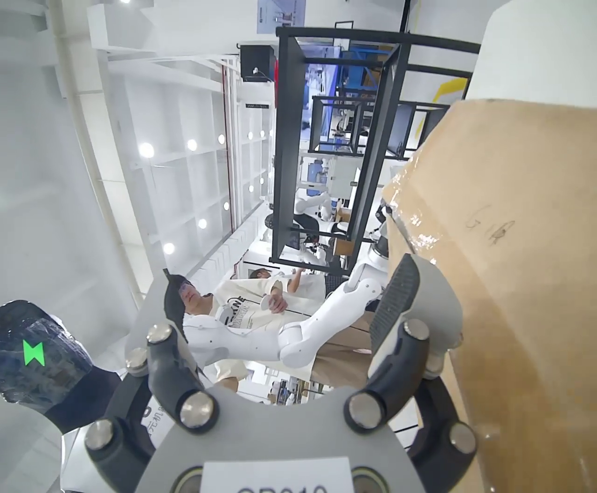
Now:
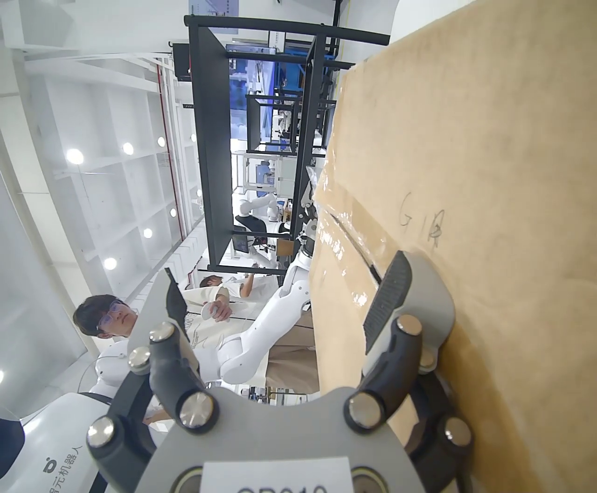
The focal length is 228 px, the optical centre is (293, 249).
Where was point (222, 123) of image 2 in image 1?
[295, 124]
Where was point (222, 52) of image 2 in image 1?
[302, 59]
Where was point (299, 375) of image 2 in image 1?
[345, 374]
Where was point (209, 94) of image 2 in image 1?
[288, 98]
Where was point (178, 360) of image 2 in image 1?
on the gripper
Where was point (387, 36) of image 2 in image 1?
[474, 44]
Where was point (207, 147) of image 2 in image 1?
[282, 148]
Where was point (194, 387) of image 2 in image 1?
on the gripper
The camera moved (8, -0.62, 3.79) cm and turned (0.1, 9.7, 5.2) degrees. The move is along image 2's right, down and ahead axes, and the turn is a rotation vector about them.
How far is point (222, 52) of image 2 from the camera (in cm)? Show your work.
In image 1: (302, 59)
Lens distortion: too large to triangulate
Depth by eye ~ 76.9 cm
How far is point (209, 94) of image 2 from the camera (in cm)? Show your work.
In image 1: (288, 98)
Lens distortion: too large to triangulate
Depth by eye ~ 69.9 cm
